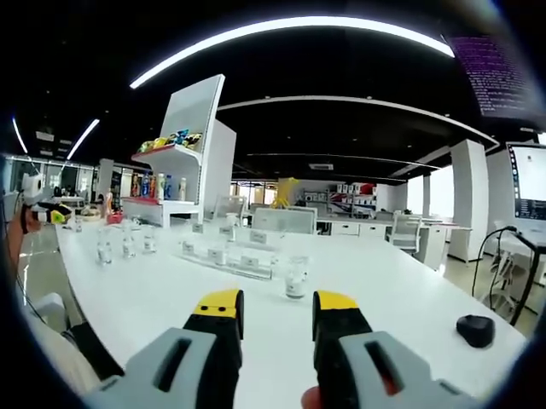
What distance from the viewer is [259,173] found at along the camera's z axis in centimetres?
581.5

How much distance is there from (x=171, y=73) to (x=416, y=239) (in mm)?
4618

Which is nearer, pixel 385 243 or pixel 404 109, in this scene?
pixel 385 243

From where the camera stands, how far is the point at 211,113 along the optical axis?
1271 mm

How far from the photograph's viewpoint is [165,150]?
3.315 feet

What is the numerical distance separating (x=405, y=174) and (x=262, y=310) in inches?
252.84

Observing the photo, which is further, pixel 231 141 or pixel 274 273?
pixel 231 141

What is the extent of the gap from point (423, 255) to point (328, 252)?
248.7 centimetres

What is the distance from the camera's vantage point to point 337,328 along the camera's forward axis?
62 millimetres

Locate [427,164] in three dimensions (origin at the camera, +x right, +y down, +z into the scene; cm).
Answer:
(446.6, -123.1, 398.9)

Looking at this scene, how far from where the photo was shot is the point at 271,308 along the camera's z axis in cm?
29.9

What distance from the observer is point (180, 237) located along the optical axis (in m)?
0.79

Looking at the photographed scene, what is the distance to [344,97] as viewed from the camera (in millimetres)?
2383

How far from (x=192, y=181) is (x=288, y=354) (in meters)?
1.35

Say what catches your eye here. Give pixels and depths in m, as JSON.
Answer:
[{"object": "white worktop", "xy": [145, 298], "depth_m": 0.238}, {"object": "rack", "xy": [229, 256], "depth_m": 0.486}]

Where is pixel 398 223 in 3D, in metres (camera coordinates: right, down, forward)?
(1.691, 0.261, 2.161)

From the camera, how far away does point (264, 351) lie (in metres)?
0.18
